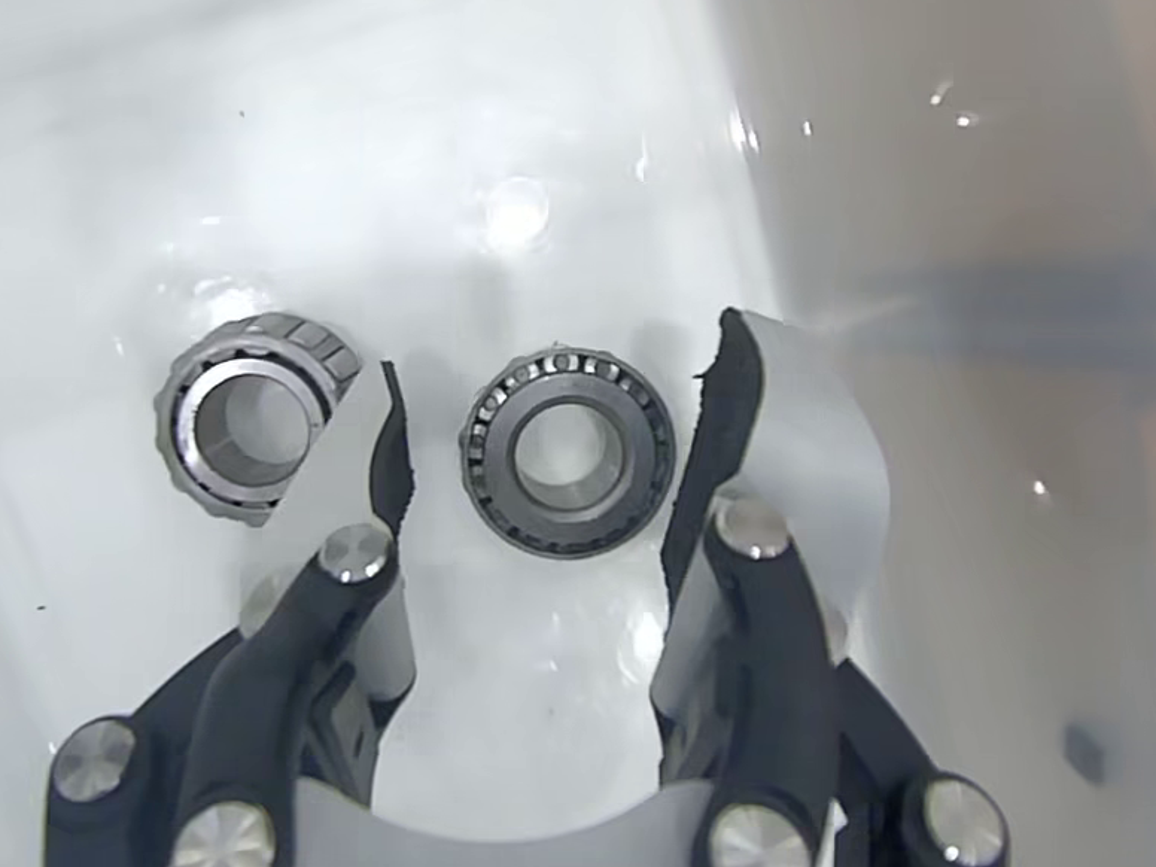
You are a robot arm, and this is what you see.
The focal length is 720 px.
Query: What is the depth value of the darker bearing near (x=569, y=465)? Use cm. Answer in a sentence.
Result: The z-distance from the camera to the darker bearing near (x=569, y=465) is 13.2 centimetres.
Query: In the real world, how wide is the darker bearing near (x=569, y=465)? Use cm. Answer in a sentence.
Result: Side to side, the width of the darker bearing near (x=569, y=465) is about 3.9 centimetres.
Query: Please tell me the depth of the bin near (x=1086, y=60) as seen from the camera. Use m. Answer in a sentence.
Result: Seen from the camera, the bin near (x=1086, y=60) lies at a depth of 0.066 metres.
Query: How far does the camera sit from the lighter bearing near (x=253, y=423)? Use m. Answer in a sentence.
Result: The lighter bearing near (x=253, y=423) has a depth from the camera of 0.132 metres.
